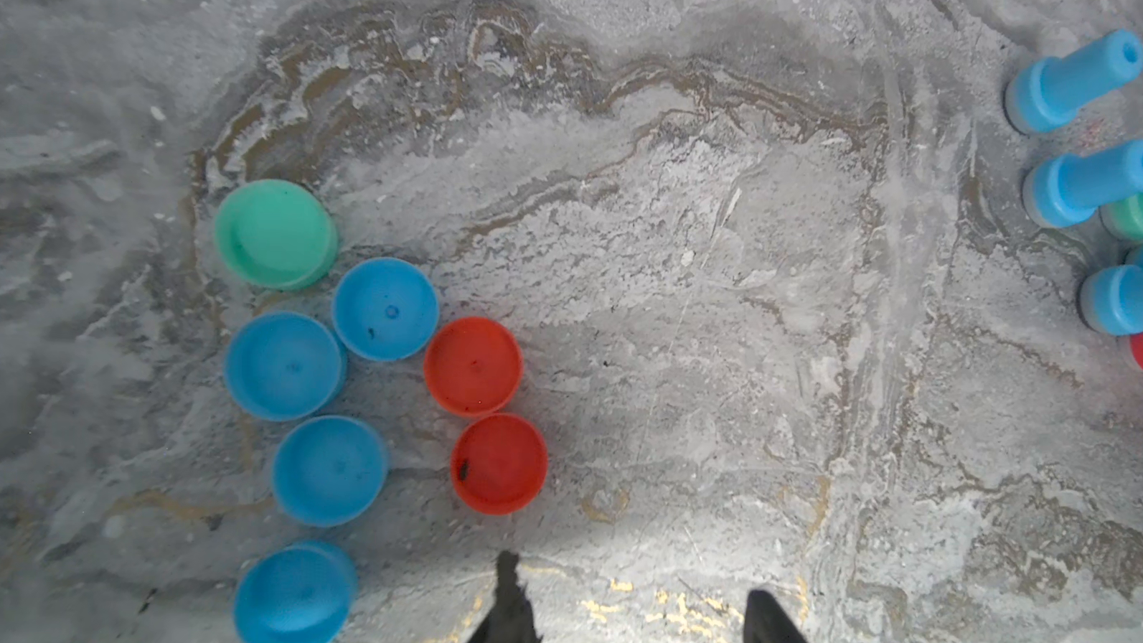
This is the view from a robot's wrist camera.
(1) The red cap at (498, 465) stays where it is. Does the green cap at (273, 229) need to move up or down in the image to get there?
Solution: Down.
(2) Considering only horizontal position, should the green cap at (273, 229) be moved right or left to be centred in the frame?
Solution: Right.
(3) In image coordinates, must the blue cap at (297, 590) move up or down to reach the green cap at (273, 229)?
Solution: Up.
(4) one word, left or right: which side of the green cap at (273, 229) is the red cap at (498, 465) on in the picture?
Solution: Right.
